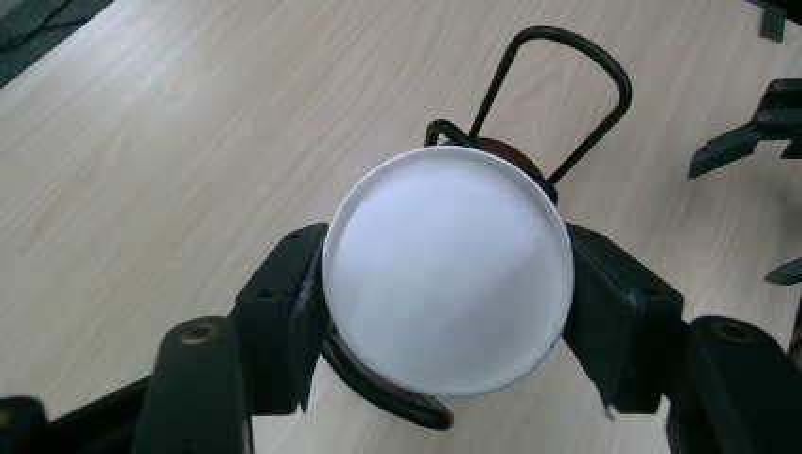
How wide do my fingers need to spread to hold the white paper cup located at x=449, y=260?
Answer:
about 51mm
